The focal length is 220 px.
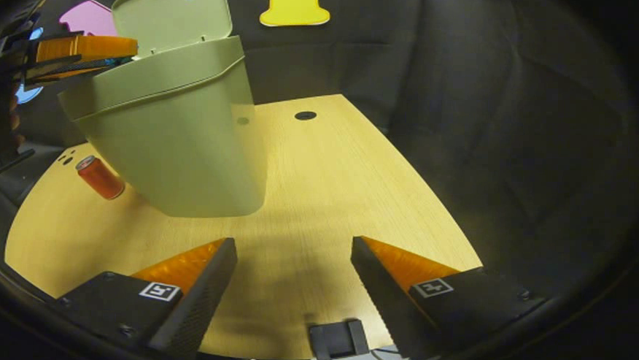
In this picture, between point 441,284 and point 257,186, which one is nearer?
point 441,284

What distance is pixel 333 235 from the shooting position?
0.277 m

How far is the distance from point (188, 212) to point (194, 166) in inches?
4.44

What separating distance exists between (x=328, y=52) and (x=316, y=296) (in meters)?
0.591

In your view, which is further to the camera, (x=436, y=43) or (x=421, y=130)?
(x=421, y=130)

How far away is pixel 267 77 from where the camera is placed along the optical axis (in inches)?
20.23

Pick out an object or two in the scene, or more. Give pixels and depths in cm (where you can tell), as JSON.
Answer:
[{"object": "wooden table", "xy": [334, 182], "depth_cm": 35.0}, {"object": "red pop can", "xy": [100, 177]}, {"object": "small black clamp", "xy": [337, 339]}]

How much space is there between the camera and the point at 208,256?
11.3 cm

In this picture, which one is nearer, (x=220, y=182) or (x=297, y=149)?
(x=220, y=182)

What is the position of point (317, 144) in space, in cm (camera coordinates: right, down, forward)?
(-0.3, -7.7, 42.6)

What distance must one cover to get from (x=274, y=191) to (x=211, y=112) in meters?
0.185

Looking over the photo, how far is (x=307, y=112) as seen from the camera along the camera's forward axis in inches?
21.11

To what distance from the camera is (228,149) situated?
0.724 feet

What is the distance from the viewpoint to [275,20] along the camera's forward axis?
366 mm

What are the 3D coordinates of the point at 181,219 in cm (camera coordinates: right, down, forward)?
(-21.2, 7.3, 28.9)

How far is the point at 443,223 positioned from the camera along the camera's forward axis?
27.9 centimetres

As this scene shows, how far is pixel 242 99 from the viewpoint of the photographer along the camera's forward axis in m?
0.257

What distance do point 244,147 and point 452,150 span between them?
58.6cm
